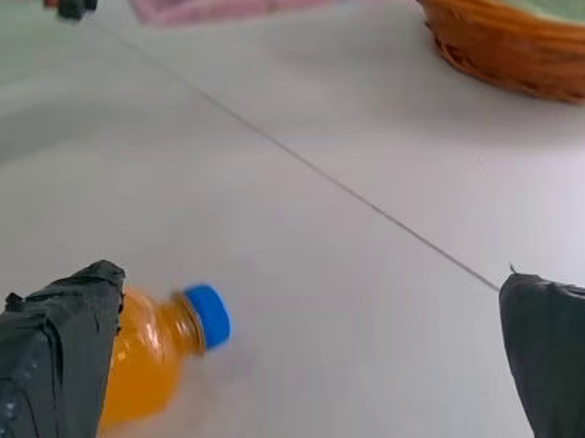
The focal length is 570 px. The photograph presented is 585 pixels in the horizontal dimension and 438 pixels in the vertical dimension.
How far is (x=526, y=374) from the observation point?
0.09 metres

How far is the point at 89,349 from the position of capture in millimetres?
81

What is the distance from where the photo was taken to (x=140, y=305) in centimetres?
22.0

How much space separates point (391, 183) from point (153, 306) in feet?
0.66

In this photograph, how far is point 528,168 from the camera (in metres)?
0.40

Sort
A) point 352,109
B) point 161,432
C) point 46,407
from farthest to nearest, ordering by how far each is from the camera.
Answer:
1. point 352,109
2. point 161,432
3. point 46,407

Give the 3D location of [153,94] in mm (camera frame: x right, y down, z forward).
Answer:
(-109, -97, 442)

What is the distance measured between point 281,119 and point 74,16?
16.6 centimetres

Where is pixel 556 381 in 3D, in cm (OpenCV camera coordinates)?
(3.9, 2.4, 8.4)

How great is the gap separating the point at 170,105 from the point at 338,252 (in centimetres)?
19.3

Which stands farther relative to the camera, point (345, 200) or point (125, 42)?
point (125, 42)

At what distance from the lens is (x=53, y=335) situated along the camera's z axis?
0.07m

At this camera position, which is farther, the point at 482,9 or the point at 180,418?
the point at 482,9

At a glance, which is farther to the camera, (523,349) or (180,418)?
(180,418)

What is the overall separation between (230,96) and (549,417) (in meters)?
0.39

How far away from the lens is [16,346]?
66mm

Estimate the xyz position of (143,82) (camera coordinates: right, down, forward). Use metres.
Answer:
(-0.120, -0.109, 0.453)

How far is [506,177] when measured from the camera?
0.39 m

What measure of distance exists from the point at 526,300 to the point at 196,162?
30.1 cm

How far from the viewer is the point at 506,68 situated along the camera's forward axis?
1.540ft

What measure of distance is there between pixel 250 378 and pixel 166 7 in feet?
0.70

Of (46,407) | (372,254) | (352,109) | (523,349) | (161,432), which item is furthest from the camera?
(352,109)

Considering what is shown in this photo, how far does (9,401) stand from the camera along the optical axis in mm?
57
